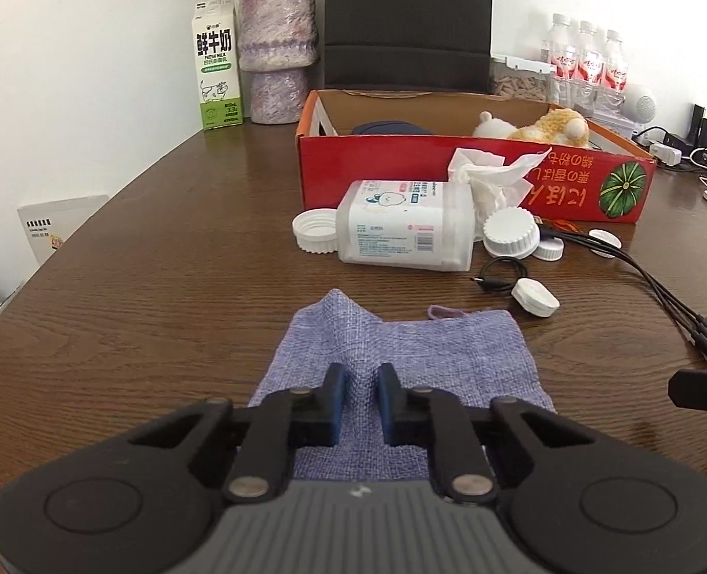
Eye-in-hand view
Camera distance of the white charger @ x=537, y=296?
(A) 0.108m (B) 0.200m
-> (B)
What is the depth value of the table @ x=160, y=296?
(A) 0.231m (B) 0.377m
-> (A)
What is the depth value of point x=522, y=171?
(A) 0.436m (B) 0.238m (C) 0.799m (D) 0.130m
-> (B)
